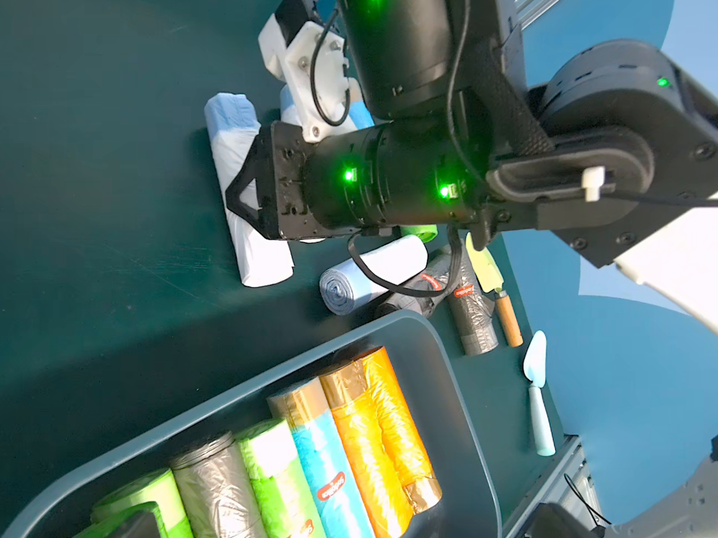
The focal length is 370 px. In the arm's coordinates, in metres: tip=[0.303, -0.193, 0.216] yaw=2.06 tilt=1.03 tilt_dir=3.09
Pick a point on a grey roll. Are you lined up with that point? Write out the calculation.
Grey roll: at (219, 500)
Going straight down, the gripper lands at: (157, 481)
Error right in the picture ≈ 0.034 m
Error up in the picture ≈ -0.011 m
Picture right, in the arm's axes = (cos(yaw), sin(yaw)) = (cos(2.06), sin(2.06)) = (-0.470, 0.883)
Picture up, in the arm's axes = (-sin(yaw), cos(yaw)) = (-0.883, -0.470)
Move = error right × picture right + error up × picture up = 0.034 × (-0.470, 0.883) + (-0.011) × (-0.883, -0.470) = (-0.006, 0.035) m
Goal = tip + move = (0.303, -0.193) + (-0.006, 0.035) = (0.297, -0.158) m
Distance to move = √((-0.006)² + 0.035²) = 0.036 m
Lined up (within 0.02 m)? 0.036 ≥ 0.02, so no
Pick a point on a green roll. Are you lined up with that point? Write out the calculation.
Green roll: at (296, 537)
Going straight down, the gripper lands at: (157, 481)
Error right in the picture ≈ 0.091 m
Error up in the picture ≈ -0.036 m
Picture right, in the arm's axes = (cos(yaw), sin(yaw)) = (cos(2.06), sin(2.06)) = (-0.470, 0.883)
Picture up, in the arm's axes = (-sin(yaw), cos(yaw)) = (-0.883, -0.470)
Move = error right × picture right + error up × picture up = 0.091 × (-0.470, 0.883) + (-0.036) × (-0.883, -0.470) = (-0.011, 0.097) m
Goal = tip + move = (0.303, -0.193) + (-0.011, 0.097) = (0.292, -0.096) m
Distance to move = √((-0.011)² + 0.097²) = 0.098 m
Lined up (within 0.02 m)? 0.098 ≥ 0.02, so no
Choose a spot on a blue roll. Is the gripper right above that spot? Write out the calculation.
Blue roll: at (300, 406)
Going straight down, the gripper lands at: (157, 481)
Error right in the picture ≈ 0.091 m
Error up in the picture ≈ 0.043 m
Picture right, in the arm's axes = (cos(yaw), sin(yaw)) = (cos(2.06), sin(2.06)) = (-0.470, 0.883)
Picture up, in the arm's axes = (-sin(yaw), cos(yaw)) = (-0.883, -0.470)
Move = error right × picture right + error up × picture up = 0.091 × (-0.470, 0.883) + 0.043 × (-0.883, -0.470) = (-0.081, 0.060) m
Goal = tip + move = (0.303, -0.193) + (-0.081, 0.060) = (0.222, -0.133) m
Distance to move = √((-0.081)² + 0.060²) = 0.101 m
Lined up (within 0.02 m)? 0.101 ≥ 0.02, so no
